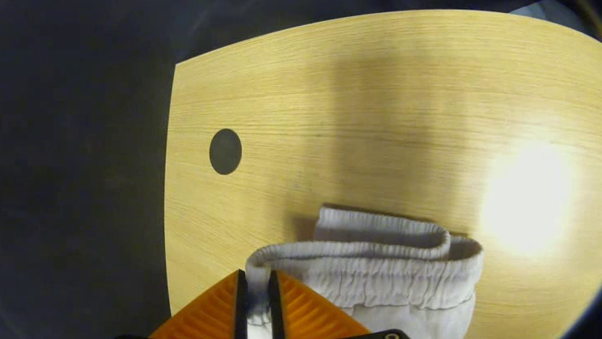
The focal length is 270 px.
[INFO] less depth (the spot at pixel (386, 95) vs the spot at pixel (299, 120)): the spot at pixel (386, 95)
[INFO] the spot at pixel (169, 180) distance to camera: 0.355m
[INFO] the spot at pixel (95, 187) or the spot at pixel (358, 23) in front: the spot at pixel (358, 23)
